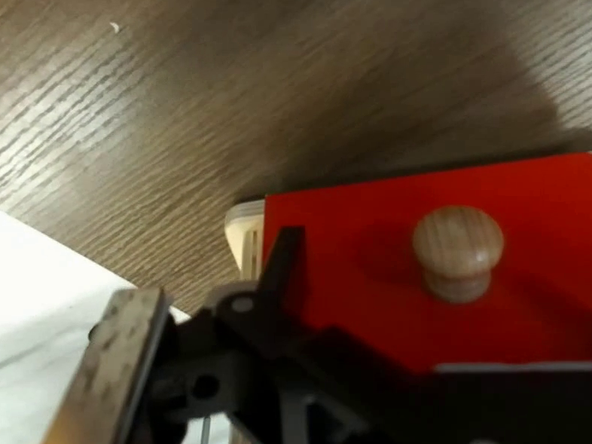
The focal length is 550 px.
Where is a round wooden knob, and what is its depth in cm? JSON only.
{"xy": [459, 240], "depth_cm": 15.2}
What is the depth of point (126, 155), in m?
0.203
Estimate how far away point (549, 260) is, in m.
0.163
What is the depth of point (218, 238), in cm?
23.4
